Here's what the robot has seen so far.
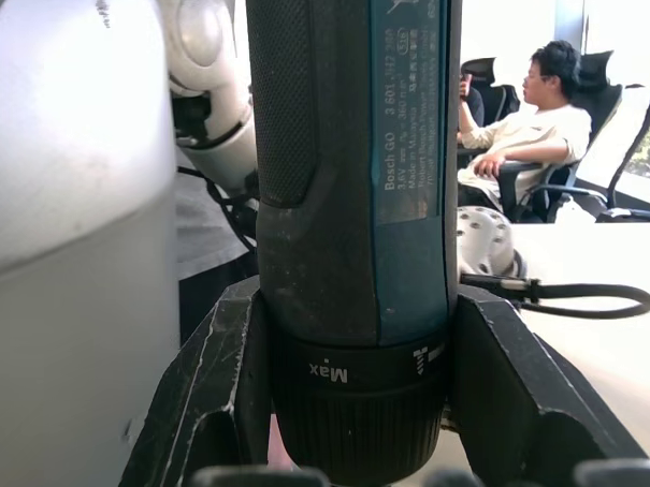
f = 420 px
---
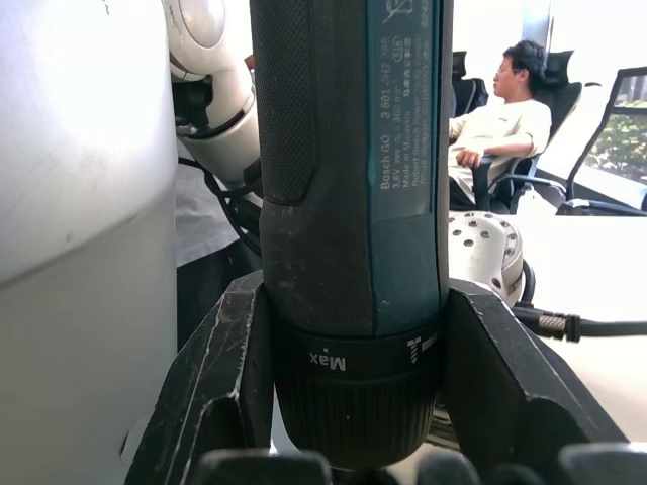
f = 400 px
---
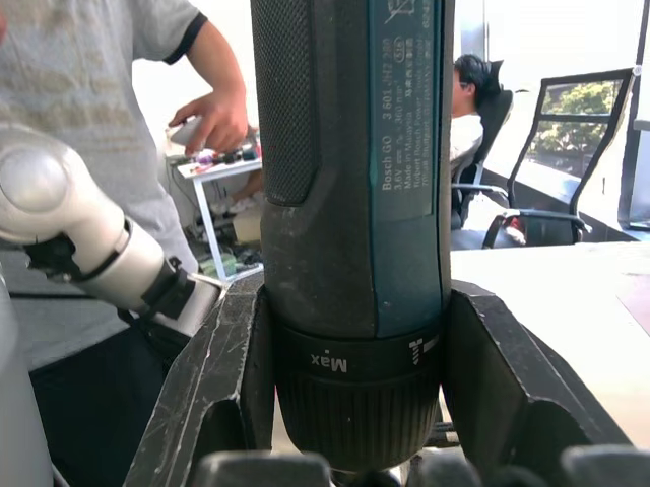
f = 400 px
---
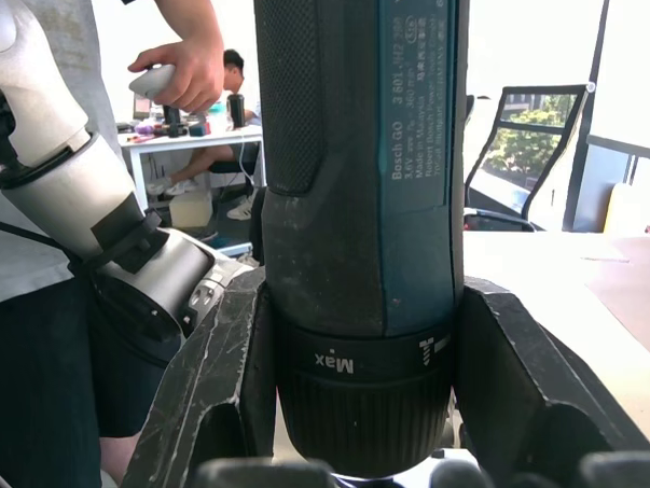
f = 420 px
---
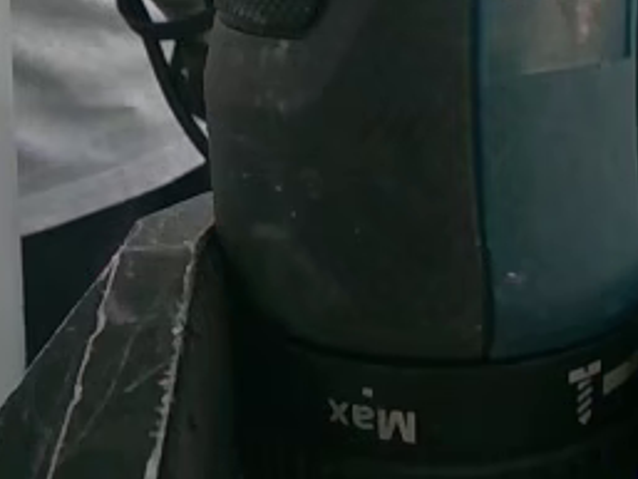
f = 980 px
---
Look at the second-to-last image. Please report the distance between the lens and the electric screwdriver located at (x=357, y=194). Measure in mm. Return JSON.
{"value_mm": 65}

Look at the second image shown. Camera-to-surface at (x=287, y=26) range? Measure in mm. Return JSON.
{"value_mm": 63}

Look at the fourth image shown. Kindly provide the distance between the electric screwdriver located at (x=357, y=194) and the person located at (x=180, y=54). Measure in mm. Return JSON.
{"value_mm": 545}

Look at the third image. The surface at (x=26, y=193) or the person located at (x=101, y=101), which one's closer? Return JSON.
{"value": "surface at (x=26, y=193)"}

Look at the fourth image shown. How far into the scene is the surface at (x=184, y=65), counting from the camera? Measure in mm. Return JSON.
{"value_mm": 522}

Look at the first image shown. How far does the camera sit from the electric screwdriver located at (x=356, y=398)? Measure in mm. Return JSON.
{"value_mm": 77}

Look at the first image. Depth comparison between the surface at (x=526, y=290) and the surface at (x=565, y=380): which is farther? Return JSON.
{"value": "surface at (x=526, y=290)"}

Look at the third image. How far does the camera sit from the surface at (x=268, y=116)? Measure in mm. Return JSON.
{"value_mm": 69}

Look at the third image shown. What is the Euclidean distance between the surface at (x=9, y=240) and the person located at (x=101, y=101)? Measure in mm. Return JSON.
{"value_mm": 345}

